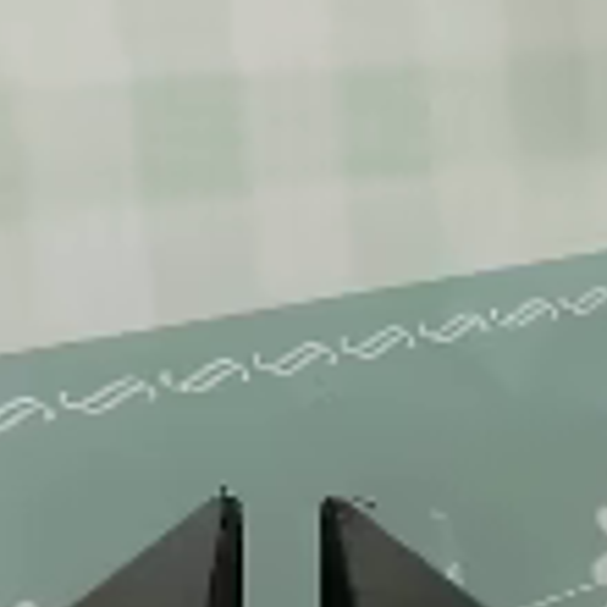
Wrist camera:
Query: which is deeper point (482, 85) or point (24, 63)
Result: point (482, 85)
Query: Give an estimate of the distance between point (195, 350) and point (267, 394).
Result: 31 millimetres
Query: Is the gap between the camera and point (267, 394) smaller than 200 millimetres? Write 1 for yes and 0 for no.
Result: 0
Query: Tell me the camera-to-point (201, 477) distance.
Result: 419 millimetres
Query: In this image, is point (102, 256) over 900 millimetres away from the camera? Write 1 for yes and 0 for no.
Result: 0
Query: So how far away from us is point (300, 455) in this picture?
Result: 441 millimetres
